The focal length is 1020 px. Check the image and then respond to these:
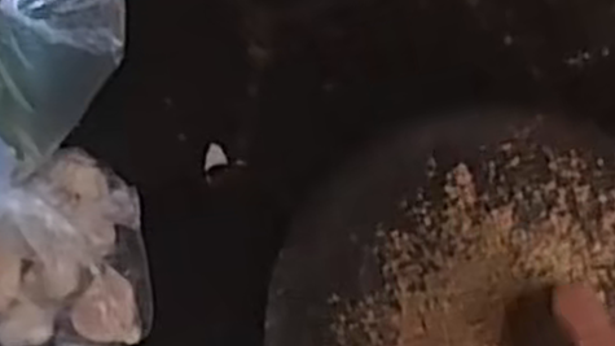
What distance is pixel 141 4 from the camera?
2.304ft

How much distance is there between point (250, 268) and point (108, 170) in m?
0.110

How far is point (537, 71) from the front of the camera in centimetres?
71.8

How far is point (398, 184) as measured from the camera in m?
0.627

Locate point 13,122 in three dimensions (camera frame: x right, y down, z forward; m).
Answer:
(-0.157, -0.027, 0.543)

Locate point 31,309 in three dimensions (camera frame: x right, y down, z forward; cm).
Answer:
(-16.5, 8.1, 61.2)

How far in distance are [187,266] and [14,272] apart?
10.5cm

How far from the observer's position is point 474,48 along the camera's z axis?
71.3cm

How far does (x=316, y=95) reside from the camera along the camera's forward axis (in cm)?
69.3

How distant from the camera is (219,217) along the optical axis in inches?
26.06

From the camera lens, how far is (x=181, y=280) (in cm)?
64.2

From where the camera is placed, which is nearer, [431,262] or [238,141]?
[431,262]

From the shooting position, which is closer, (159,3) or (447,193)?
(447,193)

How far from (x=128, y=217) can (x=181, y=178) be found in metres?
0.047

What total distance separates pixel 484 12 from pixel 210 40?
7.69 inches

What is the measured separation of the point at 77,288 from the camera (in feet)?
1.960

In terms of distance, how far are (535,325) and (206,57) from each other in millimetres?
286

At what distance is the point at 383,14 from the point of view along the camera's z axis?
2.382ft

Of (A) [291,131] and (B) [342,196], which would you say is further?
(A) [291,131]

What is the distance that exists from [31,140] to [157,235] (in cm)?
12.0

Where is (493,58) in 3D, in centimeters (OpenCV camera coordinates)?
(13.0, -8.0, 71.4)
